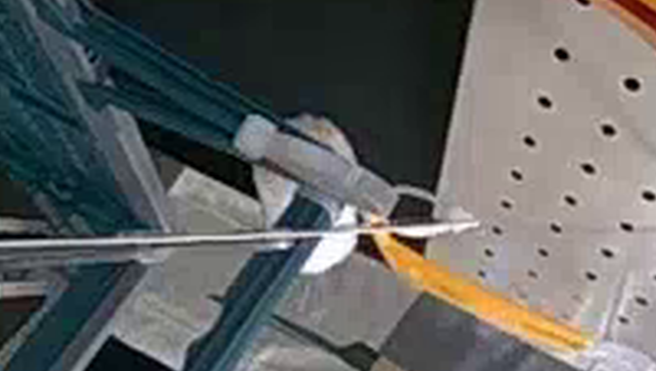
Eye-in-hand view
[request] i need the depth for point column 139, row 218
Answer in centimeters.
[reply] The depth is 38.6 centimeters.
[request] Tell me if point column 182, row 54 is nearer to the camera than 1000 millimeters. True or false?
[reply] True
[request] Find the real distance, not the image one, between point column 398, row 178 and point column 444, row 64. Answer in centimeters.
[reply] They're about 11.5 centimeters apart.
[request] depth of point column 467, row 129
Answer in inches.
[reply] Point column 467, row 129 sits about 13.9 inches away.
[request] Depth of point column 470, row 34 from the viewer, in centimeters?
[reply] 30.7 centimeters, roughly.
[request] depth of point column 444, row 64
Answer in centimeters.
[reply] Looks like 35.0 centimeters.
